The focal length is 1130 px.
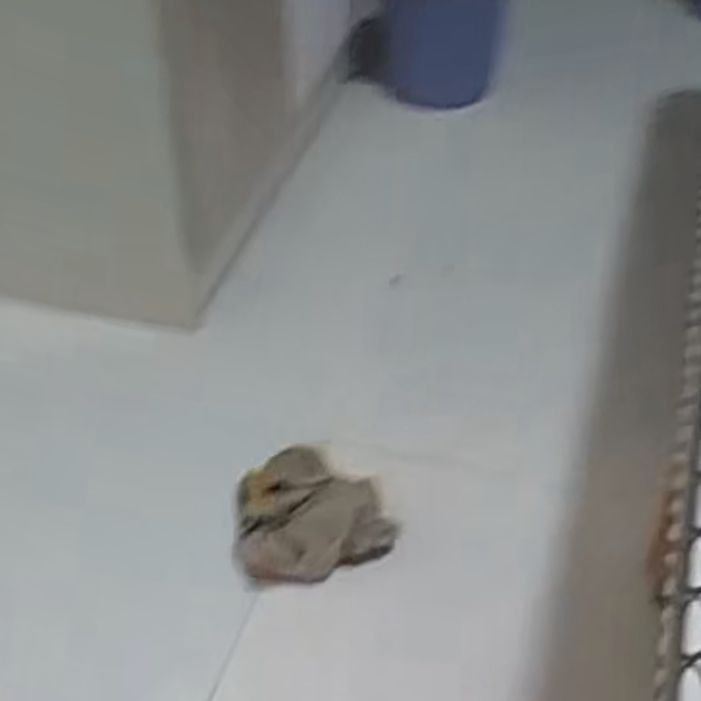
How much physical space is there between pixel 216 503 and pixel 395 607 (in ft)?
0.947

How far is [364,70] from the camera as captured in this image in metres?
1.866

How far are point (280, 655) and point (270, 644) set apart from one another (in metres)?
0.025

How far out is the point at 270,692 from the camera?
1425mm

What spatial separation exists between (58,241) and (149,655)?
540 millimetres

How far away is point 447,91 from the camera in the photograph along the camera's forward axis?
2.105 metres

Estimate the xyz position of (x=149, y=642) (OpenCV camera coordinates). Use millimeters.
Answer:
(-250, 363, 1365)

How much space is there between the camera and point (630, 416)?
1.308 metres

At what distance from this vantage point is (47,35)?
1.061 metres

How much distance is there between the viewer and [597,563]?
1.453 metres

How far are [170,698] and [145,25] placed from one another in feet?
2.621

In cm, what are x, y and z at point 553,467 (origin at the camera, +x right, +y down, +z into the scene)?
(24.1, 14.0, 134.0)

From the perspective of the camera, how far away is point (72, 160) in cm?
131.0

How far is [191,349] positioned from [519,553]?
0.508m

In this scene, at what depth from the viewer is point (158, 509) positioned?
4.985 feet

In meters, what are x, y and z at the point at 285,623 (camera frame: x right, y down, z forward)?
(-0.081, 0.341, 1.380)

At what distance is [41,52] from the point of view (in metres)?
1.093
